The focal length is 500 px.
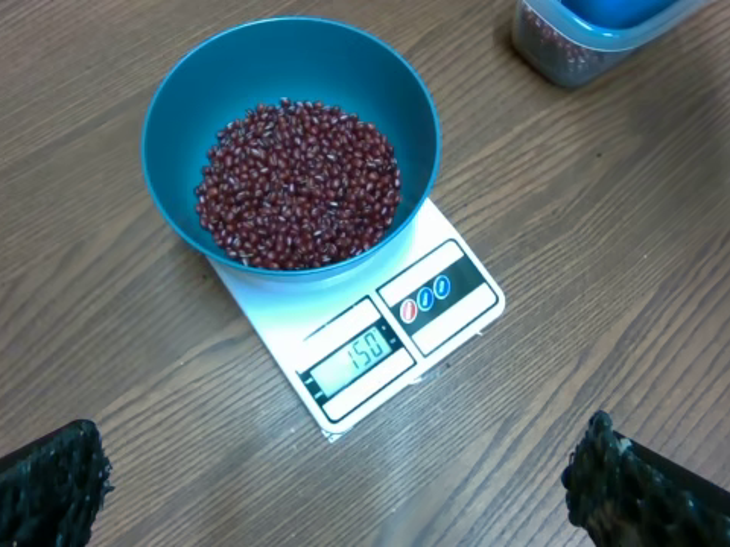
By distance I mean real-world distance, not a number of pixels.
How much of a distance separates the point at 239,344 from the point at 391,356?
10.4 centimetres

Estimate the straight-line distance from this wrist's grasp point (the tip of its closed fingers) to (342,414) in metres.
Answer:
0.22

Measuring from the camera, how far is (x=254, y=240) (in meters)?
0.30

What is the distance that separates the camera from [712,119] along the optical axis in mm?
421

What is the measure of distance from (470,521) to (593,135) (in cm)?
31.0

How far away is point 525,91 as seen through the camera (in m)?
0.42

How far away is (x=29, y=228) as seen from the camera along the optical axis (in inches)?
13.97

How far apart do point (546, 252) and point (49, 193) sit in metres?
0.38

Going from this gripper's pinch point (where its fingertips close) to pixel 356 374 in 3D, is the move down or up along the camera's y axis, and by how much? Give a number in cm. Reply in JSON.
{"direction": "down", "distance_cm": 3.1}

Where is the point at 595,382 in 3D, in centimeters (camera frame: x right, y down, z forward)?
(15.7, 7.4, 34.1)

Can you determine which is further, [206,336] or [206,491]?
[206,336]

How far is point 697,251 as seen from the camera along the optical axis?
0.38m

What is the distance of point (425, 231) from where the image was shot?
0.35m

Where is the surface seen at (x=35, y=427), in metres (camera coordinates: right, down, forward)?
(-0.213, 0.100, 0.309)

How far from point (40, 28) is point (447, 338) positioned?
0.43 meters

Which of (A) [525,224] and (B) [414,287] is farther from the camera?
(A) [525,224]

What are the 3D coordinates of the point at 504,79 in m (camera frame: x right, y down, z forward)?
(0.118, -0.165, 0.423)

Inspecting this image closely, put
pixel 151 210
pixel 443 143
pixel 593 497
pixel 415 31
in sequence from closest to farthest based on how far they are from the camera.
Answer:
pixel 593 497, pixel 151 210, pixel 443 143, pixel 415 31

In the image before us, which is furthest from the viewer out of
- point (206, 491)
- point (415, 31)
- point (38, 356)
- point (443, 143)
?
point (415, 31)

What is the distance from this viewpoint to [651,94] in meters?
0.43

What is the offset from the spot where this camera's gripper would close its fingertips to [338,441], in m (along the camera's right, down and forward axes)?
(-0.013, 0.074, 0.223)

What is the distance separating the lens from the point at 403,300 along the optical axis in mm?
333

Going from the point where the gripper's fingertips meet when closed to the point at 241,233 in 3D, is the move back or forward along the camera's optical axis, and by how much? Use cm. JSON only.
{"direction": "forward", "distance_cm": 20.5}

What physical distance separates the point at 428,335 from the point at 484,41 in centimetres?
27.4

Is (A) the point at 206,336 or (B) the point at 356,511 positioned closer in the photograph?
(B) the point at 356,511

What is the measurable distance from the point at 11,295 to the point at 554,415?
38.4cm

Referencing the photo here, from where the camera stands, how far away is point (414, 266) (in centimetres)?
34.0
